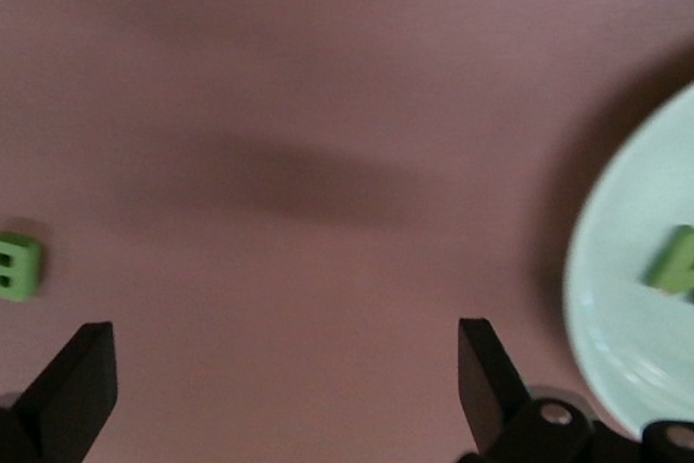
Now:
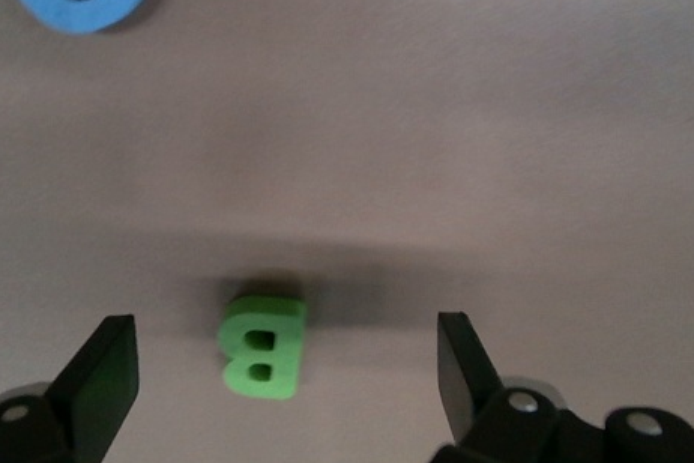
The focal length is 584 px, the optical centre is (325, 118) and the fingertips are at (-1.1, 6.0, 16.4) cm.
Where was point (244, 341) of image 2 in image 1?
out of view
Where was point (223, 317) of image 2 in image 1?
out of view
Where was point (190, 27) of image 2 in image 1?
out of view
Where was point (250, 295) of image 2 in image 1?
[6, 232]
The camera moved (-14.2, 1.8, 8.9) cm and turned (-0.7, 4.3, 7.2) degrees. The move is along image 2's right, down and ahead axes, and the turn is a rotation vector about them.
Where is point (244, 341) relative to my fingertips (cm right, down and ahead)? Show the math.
In image 1: out of view, so can't triangulate
Depth by eye ~ 17.0 cm
Right of the camera = (x - centre x) * depth / focal length = (244 - 325) * 17.0 / 584 = -2.4 cm
Down from the camera = (y - centre y) * depth / focal length = (341 - 118) * 17.0 / 584 = 6.5 cm
From the fingertips = (right, down, depth) - fingertips = (-2.4, 6.5, 17.0) - (-1.1, 6.0, 16.4) = (-1.3, 0.5, 0.6) cm
Between the fingers? maybe
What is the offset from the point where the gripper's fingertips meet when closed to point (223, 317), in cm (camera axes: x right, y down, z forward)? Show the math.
In image 1: out of view, so can't triangulate
Depth by eye ~ 17.1 cm
Right of the camera = (x - centre x) * depth / focal length = (223 - 325) * 17.1 / 584 = -3.0 cm
Down from the camera = (y - centre y) * depth / focal length = (317 - 118) * 17.1 / 584 = 5.8 cm
From the fingertips = (right, down, depth) - fingertips = (-3.0, 5.8, 17.1) - (-1.1, 6.0, 16.4) = (-1.9, -0.2, 0.7) cm
Between the fingers? maybe
